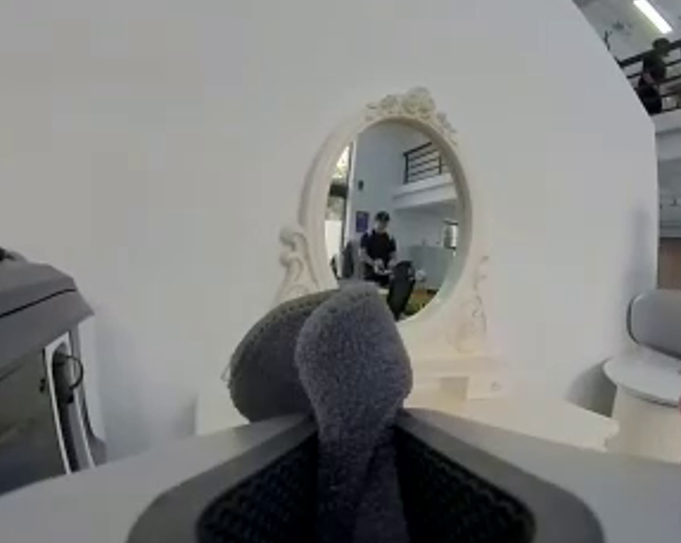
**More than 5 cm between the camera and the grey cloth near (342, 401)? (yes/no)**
Yes.

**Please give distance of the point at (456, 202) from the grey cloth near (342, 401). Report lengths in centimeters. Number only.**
104.0

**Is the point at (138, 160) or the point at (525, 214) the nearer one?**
point at (138, 160)

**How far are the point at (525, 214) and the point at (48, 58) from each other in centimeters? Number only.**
140.5

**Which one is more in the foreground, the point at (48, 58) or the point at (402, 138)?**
point at (48, 58)

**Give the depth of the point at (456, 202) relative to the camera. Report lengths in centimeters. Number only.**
104.2

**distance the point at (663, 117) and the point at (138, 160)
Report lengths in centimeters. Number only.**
438.3

